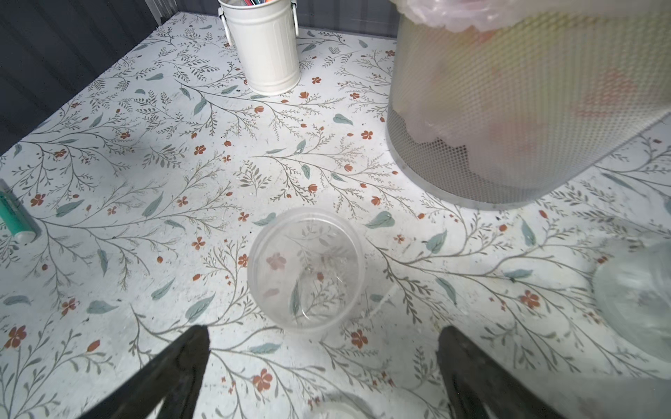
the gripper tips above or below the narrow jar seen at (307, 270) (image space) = below
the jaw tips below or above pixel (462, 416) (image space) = above
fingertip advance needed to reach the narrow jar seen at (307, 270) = 12.7 cm
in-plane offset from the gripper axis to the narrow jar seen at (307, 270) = 2.0 cm to the left / 7.6 cm down
